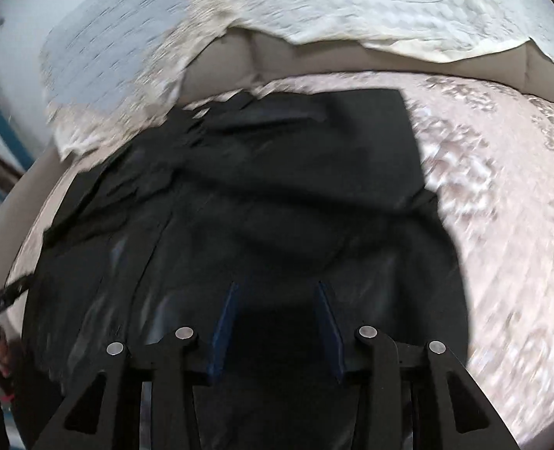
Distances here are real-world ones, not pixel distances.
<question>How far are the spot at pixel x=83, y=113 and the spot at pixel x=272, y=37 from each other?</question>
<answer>562mm</answer>
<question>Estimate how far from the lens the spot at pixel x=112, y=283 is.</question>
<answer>209mm</answer>
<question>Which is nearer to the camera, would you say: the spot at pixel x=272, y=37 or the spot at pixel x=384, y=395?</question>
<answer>the spot at pixel x=384, y=395</answer>
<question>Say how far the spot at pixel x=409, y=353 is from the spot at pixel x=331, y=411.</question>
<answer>77mm</answer>
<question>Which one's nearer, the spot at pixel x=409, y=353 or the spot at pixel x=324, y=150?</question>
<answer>the spot at pixel x=409, y=353</answer>
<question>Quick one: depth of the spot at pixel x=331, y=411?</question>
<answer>107mm</answer>
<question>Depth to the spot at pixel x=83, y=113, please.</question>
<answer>462mm</answer>
